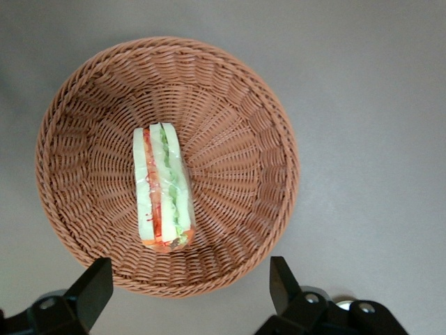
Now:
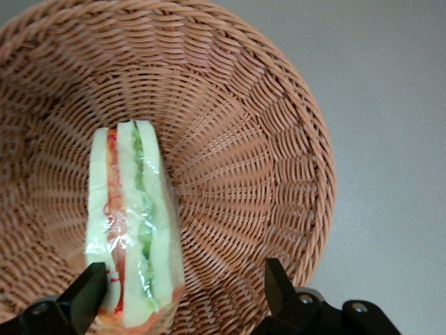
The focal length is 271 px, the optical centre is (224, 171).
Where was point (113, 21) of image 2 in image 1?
[148, 58]
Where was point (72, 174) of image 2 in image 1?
[118, 160]
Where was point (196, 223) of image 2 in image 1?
[203, 195]
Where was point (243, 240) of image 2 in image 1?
[237, 209]
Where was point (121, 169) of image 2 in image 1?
[154, 154]
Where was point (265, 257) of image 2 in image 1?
[253, 221]
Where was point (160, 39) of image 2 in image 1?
[179, 68]
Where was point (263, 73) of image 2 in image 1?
[248, 91]
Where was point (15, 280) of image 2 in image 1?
[81, 230]
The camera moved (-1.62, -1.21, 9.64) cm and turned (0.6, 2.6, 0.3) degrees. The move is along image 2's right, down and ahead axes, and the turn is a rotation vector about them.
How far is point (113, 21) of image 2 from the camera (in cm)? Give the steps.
In image 1: (148, 58)
Lens distortion: small
Without the rotation = (148, 58) rotated by (-0.6, -2.6, -0.3) degrees = (134, 60)
Parallax in y = 60 - 21 = 39 px
Pixels from centre = 60 - 171 = -111 px
Depth = (focal length * move down - pixels from centre * move ahead) / parallax = (271 * (-1.21) - (-111) * 9.64) / 39 = (-327.91 - (-1070.04)) / 39 = 742.13 / 39 = 19.0 cm
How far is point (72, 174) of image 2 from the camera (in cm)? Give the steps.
In image 1: (118, 160)
Lens distortion: small
Without the rotation = (118, 160) rotated by (-0.6, -2.6, -0.3) degrees = (104, 163)
Parallax in x = 104 - 72 = 32 px
Pixels from centre = 104 - 224 = -120 px
Depth = (focal length * move right - pixels from centre * move ahead) / parallax = (271 * (-1.62) - (-120) * 9.64) / 32 = (-439.02 - (-1156.8)) / 32 = 717.78 / 32 = 22.4 cm
